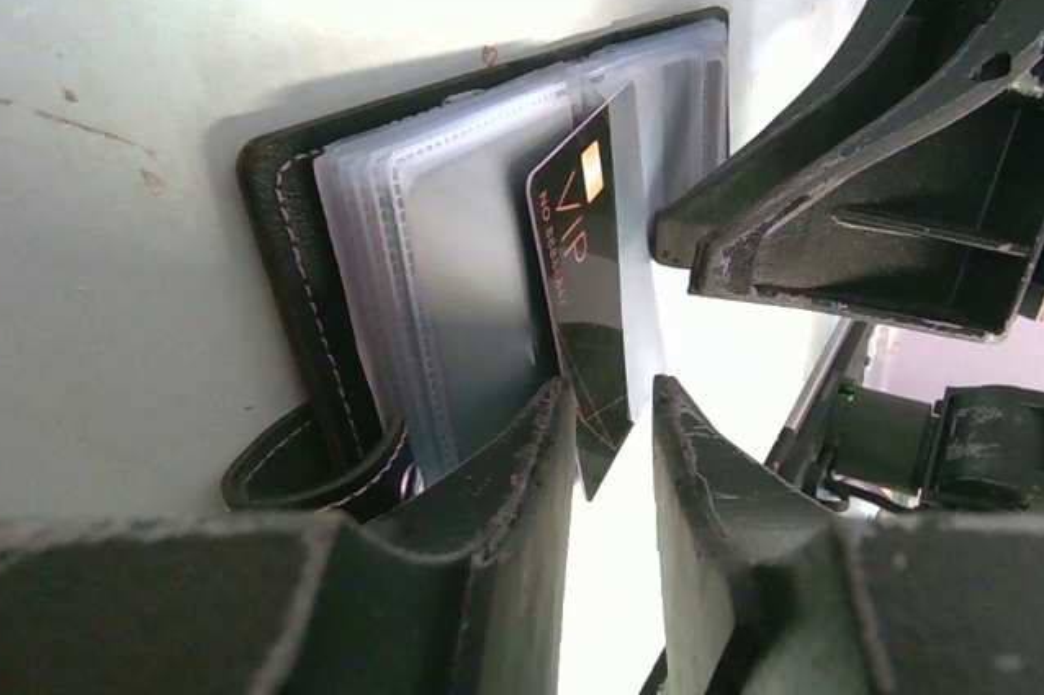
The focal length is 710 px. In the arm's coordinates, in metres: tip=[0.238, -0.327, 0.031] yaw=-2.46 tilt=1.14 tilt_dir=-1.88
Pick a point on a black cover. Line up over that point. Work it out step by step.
Black cover: pixel (333, 440)
Spot straight below the gripper: (519, 366)
Offset right in the picture ≈ -0.054 m
Offset up in the picture ≈ 0.011 m (as if seen from straight overhead; perspective puts the point's pixel below the landing spot)
Picture right, in the arm's axes = (cos(yaw), sin(yaw)) = (cos(-2.46), sin(-2.46)) = (-0.777, -0.630)
Picture up, in the arm's axes = (-sin(yaw), cos(yaw)) = (0.630, -0.777)
Move = offset right × picture right + offset up × picture up = -0.054 × (-0.777, -0.630) + 0.011 × (0.630, -0.777) = (0.049, 0.025) m
Goal = tip + move = (0.238, -0.327) + (0.049, 0.025) = (0.287, -0.302) m
Distance to move = √(0.049² + 0.025²) = 0.055 m
Already lined up (within 0.02 m)? 0.055 ≥ 0.02, so no
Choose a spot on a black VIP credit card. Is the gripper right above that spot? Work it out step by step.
Black VIP credit card: pixel (573, 175)
Spot straight below the gripper: (519, 366)
Offset right in the picture ≈ 0.003 m
Offset up in the picture ≈ 0.044 m
Picture right, in the arm's axes = (cos(yaw), sin(yaw)) = (cos(-2.46), sin(-2.46)) = (-0.777, -0.630)
Picture up, in the arm's axes = (-sin(yaw), cos(yaw)) = (0.630, -0.777)
Move = offset right × picture right + offset up × picture up = 0.003 × (-0.777, -0.630) + 0.044 × (0.630, -0.777) = (0.025, -0.036) m
Goal = tip + move = (0.238, -0.327) + (0.025, -0.036) = (0.263, -0.363) m
Distance to move = √(0.025² + (-0.036)²) = 0.044 m
Lined up (within 0.02 m)? 0.044 ≥ 0.02, so no
